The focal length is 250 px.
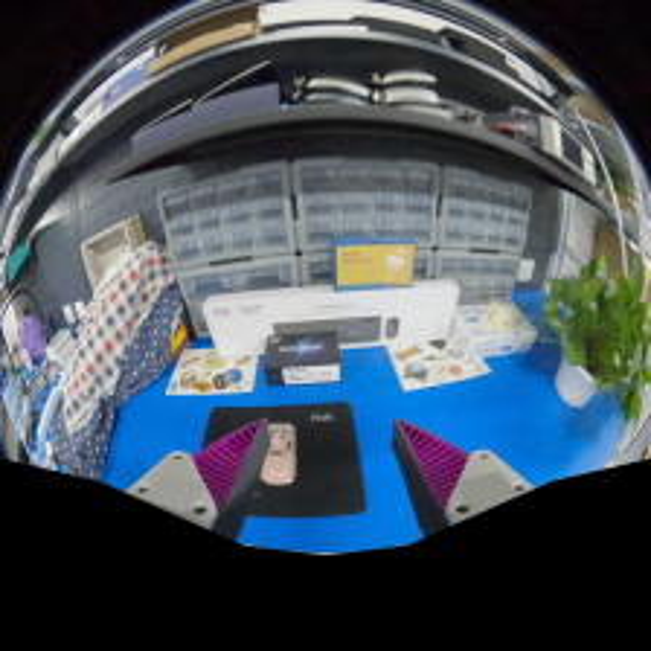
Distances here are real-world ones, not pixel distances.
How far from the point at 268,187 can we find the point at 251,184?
1.34 inches

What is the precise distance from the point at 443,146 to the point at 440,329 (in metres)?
0.49

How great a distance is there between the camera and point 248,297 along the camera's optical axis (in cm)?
48.6

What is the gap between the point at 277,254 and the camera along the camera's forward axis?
495mm

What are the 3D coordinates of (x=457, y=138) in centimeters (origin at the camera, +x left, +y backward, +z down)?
(-22.7, -30.0, -32.2)

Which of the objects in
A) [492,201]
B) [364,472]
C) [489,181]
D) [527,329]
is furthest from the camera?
[527,329]

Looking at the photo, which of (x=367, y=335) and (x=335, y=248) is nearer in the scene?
(x=335, y=248)

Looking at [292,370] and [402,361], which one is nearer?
[292,370]

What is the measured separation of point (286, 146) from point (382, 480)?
0.70 m

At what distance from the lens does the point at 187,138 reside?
0.746 ft

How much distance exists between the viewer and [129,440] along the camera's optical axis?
356 millimetres

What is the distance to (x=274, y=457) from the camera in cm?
33.5

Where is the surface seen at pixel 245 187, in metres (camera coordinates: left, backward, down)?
(0.151, -0.409, -0.256)

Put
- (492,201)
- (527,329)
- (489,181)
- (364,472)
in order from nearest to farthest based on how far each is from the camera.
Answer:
(364,472)
(489,181)
(492,201)
(527,329)

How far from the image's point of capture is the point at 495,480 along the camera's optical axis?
6.7cm

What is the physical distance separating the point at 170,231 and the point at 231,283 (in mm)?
187

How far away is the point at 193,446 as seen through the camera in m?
0.37

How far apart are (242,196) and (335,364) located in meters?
0.36

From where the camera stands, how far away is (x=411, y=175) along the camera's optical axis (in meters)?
0.41

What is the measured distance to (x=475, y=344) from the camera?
47.0 cm

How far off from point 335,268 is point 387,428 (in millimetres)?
292

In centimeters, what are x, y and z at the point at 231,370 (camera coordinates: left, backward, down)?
(20.7, -52.1, 10.0)

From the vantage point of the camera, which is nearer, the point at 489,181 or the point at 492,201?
the point at 489,181
